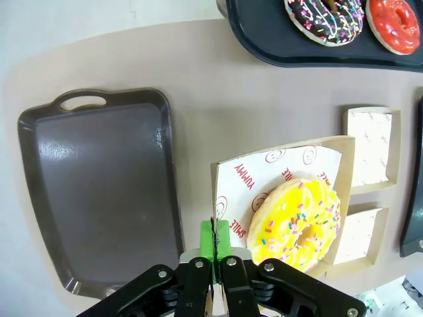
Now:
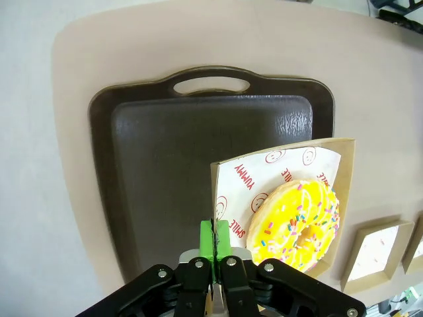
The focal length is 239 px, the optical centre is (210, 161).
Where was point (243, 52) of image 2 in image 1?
[107, 75]
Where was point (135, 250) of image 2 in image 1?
[54, 228]
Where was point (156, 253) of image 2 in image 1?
[67, 231]
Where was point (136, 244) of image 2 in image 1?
[54, 223]
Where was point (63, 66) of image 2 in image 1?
[8, 96]
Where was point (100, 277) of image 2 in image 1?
[38, 252]
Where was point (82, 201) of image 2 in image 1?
[21, 189]
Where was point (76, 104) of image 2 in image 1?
[16, 121]
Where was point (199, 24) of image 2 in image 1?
[79, 59]
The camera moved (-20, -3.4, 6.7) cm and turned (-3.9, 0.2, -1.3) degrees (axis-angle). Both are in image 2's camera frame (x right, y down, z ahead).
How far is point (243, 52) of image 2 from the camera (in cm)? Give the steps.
Same point in image 1: (107, 75)
Lens distortion: too large to triangulate
Depth by eye ≈ 25.9 cm
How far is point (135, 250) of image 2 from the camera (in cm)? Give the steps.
Same point in image 1: (54, 228)
Lens distortion: too large to triangulate
Depth by eye ≈ 32.8 cm
